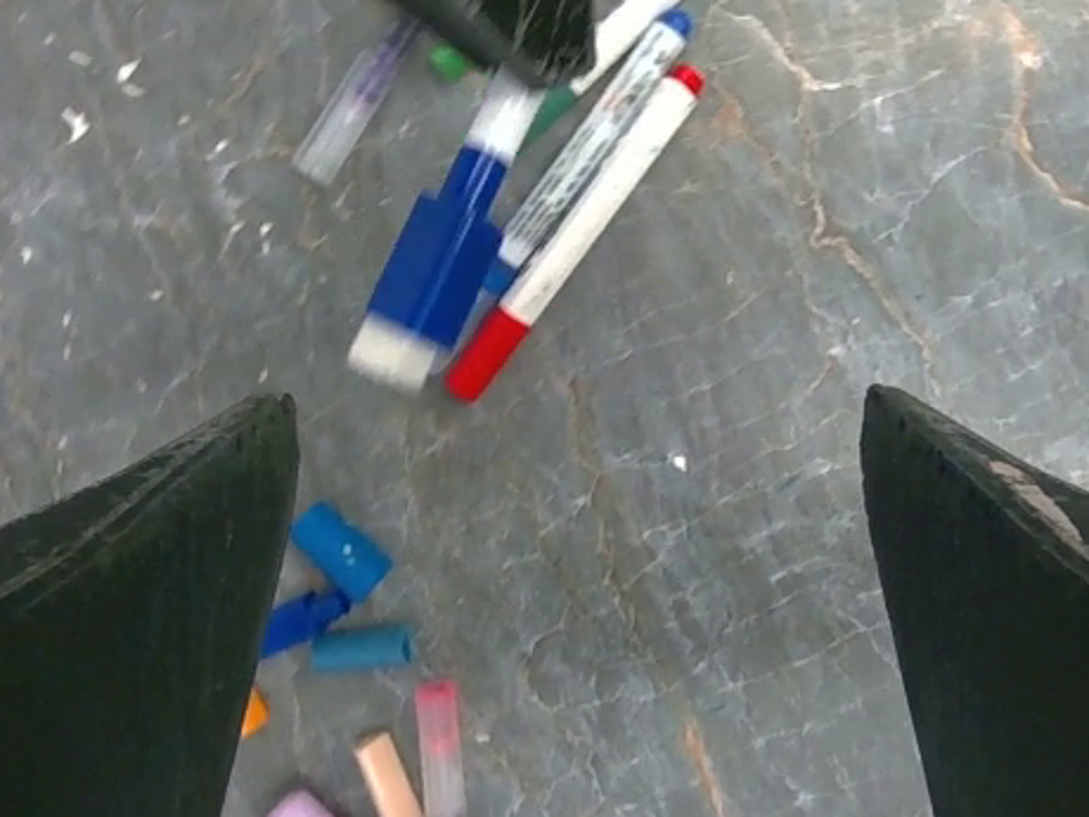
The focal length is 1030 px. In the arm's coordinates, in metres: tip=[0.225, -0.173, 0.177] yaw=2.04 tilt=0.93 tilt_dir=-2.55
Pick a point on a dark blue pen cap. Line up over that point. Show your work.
Dark blue pen cap: pixel (332, 543)
Where the gripper would land: (667, 369)
Offset right in the picture ≈ -0.102 m
Offset up in the picture ≈ -0.053 m
Picture right, in the arm's axes = (cos(yaw), sin(yaw)) = (cos(2.04), sin(2.04)) = (-0.452, 0.892)
Picture up, in the arm's axes = (-sin(yaw), cos(yaw)) = (-0.892, -0.452)
Move = offset right · picture right + offset up · picture up = -0.102 · (-0.452, 0.892) + (-0.053) · (-0.892, -0.452) = (0.093, -0.067) m
Goal = tip + move = (0.225, -0.173) + (0.093, -0.067) = (0.318, -0.240) m
Distance to move = √(0.093² + (-0.067)²) = 0.115 m
Lined up before the move (within 0.02 m)? 0.115 ≥ 0.02, so no
